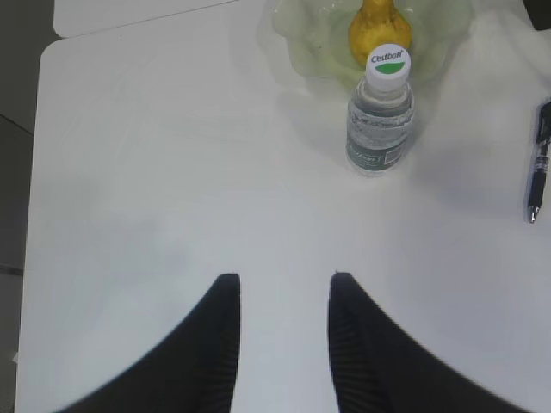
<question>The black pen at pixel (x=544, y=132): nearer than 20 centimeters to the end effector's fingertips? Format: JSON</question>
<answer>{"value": false}</answer>
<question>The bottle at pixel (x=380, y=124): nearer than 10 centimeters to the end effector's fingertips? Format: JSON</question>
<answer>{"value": false}</answer>
